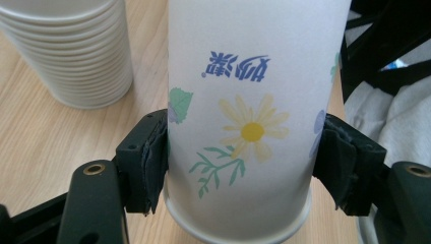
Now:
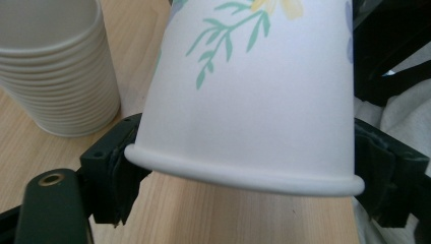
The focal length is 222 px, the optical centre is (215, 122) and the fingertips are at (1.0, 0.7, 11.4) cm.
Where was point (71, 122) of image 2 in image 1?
[87, 94]
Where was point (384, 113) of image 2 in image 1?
[394, 100]
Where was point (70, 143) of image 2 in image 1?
[85, 115]
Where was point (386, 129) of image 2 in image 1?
[394, 115]
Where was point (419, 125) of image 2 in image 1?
[426, 114]
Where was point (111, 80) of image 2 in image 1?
[127, 54]
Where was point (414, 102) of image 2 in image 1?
[425, 92]
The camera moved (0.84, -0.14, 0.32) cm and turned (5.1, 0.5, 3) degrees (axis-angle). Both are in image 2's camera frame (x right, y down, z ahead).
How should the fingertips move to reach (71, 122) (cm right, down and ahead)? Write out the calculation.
Match in image 1: (87, 94)
Lens distortion: small
Corrected for the turn = (87, 94) rotated by (-5.1, -0.5, -3) degrees = (84, 121)
Parallax in x = 84 - 71 = 13 px
Pixels from centre = 84 - 215 = -131 px
Depth = (focal length * move right - pixels from centre * move ahead) / parallax = (222 * 0.84 - (-131) * 0.32) / 13 = (186.48 - (-41.92)) / 13 = 228.4 / 13 = 17.6 cm
Right of the camera = (x - centre x) * depth / focal length = (71 - 215) * 17.6 / 222 = -11.4 cm
Down from the camera = (y - centre y) * depth / focal length = (122 - 122) * 17.6 / 222 = 0.0 cm
Offset = (right, down, depth) - fingertips = (-11.4, 0.0, 17.6) - (1.0, 0.7, 11.4) = (-12.4, -0.7, 6.2) cm
Between the fingers? no
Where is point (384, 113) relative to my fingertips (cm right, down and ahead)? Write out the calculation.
Match in image 1: (394, 100)
Lens distortion: small
Corrected for the turn = (394, 100) rotated by (-5.1, -0.5, -3) degrees = (389, 111)
Parallax in x = 389 - 384 = 5 px, too small to triangulate
Depth by eye: about 27.7 cm
Right of the camera: about 21.4 cm
Down from the camera: about -1.1 cm
Offset = (right, down, depth) - fingertips = (21.4, -1.1, 27.7) - (1.0, 0.7, 11.4) = (20.4, -1.8, 16.3) cm
Between the fingers? no
